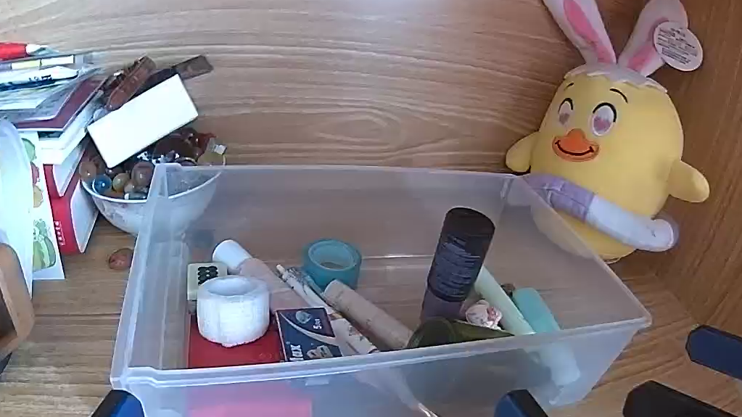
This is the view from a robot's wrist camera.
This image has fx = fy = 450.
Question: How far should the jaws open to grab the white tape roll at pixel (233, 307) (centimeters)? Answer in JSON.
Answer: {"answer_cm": 3.7}

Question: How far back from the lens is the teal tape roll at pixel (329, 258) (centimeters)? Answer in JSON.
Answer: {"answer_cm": 30.0}

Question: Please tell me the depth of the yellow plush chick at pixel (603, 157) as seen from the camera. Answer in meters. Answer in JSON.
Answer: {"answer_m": 0.295}

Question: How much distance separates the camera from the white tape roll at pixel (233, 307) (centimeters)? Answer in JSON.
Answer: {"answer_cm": 21.4}

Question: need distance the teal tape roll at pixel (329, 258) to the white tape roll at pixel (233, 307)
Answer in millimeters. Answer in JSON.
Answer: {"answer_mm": 102}

